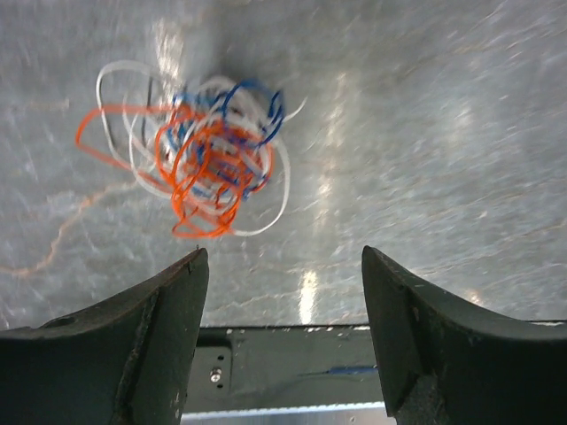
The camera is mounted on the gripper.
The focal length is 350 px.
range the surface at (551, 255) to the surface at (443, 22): 0.246 metres
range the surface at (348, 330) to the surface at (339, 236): 0.110 metres
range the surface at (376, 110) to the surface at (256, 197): 0.104 metres
